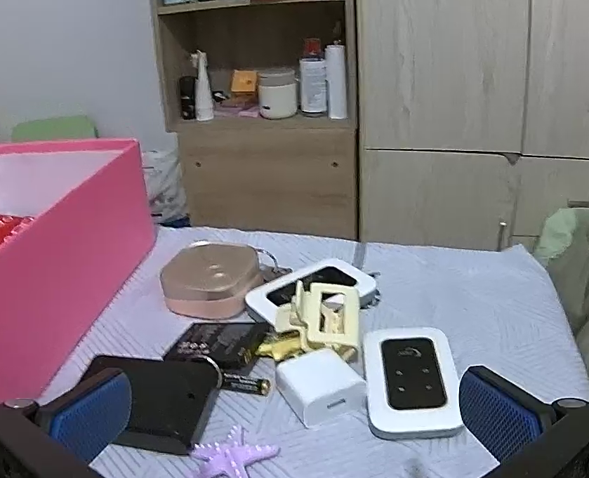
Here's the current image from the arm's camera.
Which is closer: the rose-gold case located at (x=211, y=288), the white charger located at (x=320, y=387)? the white charger
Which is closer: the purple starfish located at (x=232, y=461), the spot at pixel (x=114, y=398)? the spot at pixel (x=114, y=398)
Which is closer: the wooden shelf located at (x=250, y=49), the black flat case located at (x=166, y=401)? the black flat case
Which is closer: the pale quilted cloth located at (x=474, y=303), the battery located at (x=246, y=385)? the battery
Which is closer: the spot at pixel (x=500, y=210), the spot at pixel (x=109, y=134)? the spot at pixel (x=500, y=210)
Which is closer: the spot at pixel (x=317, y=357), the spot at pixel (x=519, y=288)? the spot at pixel (x=317, y=357)
